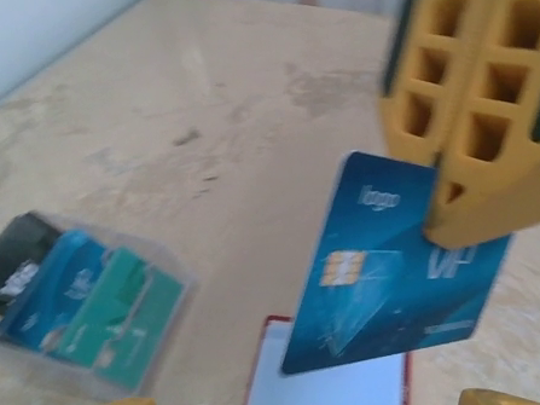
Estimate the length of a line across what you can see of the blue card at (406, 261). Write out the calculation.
Real span ≈ 5.3 cm
Opposite edges: (378, 357), (434, 171)
Span in the image = √((434 − 378)² + (357 − 171)²) = 194 px
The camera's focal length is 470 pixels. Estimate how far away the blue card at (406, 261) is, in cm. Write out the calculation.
Distance from the camera = focal length × real span / span in the image = 470 × 5.3 / 194 = 12.8 cm
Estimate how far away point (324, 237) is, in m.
0.101
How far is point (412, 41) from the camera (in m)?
0.119
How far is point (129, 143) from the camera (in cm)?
50.1
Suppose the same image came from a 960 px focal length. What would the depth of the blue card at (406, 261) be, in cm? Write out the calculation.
Distance from the camera = focal length × real span / span in the image = 960 × 5.3 / 194 = 26.2 cm
